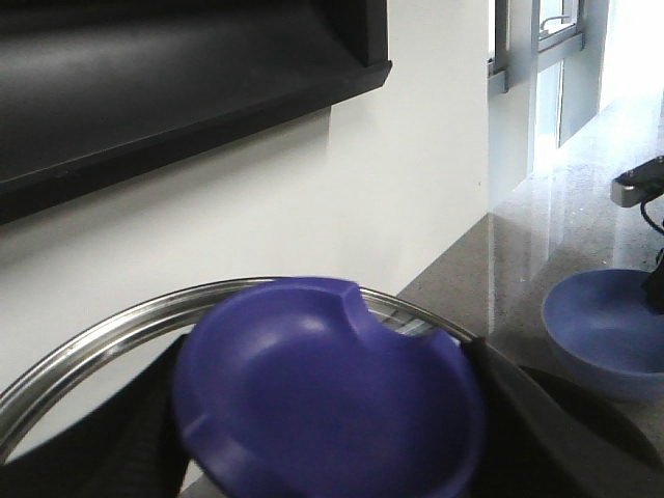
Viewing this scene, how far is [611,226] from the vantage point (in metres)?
0.801

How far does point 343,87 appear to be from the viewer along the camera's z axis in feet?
1.424

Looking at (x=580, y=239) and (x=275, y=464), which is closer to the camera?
(x=275, y=464)

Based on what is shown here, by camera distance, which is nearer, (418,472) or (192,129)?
(418,472)

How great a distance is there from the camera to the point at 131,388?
85 millimetres

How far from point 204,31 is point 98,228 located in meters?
0.155

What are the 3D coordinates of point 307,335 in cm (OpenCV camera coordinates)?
(-0.5, 2.1, 10.1)

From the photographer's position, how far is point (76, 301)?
1.144 feet

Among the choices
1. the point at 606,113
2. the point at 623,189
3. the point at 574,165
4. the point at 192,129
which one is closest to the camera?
the point at 192,129

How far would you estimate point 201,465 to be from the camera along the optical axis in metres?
0.080

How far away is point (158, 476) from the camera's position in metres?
0.080

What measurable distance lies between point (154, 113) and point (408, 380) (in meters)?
0.269

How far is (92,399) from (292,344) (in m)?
0.333

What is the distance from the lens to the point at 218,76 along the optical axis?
0.356 meters

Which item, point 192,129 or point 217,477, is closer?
point 217,477

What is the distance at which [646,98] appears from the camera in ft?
4.733

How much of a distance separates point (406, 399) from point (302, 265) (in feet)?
1.451

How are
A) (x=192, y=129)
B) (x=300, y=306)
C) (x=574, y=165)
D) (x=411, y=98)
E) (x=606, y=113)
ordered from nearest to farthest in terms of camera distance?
(x=300, y=306) → (x=192, y=129) → (x=411, y=98) → (x=574, y=165) → (x=606, y=113)

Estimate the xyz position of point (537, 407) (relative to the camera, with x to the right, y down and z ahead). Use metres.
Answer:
(0.032, 0.028, 0.081)

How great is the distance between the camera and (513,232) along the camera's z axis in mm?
818

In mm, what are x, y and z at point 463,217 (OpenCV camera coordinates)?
(211, -18, 828)

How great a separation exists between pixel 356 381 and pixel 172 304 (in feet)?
0.313

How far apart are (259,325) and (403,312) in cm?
10.2
